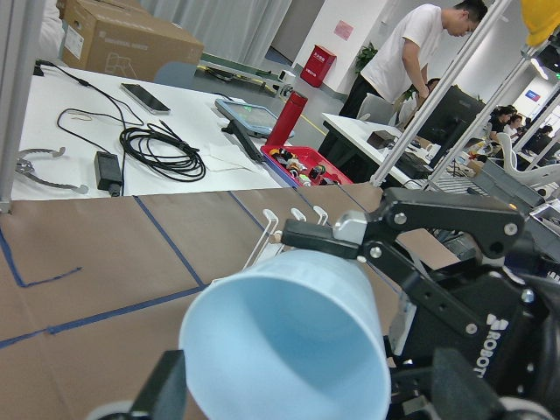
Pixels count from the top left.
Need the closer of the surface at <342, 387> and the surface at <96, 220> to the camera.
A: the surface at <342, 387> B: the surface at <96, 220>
A
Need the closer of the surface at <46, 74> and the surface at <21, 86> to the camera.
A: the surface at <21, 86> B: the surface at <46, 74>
A
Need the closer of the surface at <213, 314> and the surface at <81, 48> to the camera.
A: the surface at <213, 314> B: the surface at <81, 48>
A
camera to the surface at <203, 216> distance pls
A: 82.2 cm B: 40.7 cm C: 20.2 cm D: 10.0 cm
A
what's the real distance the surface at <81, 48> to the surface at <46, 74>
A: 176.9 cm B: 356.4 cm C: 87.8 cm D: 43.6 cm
A
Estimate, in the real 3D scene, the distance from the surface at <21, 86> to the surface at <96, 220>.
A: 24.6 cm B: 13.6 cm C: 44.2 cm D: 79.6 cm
A
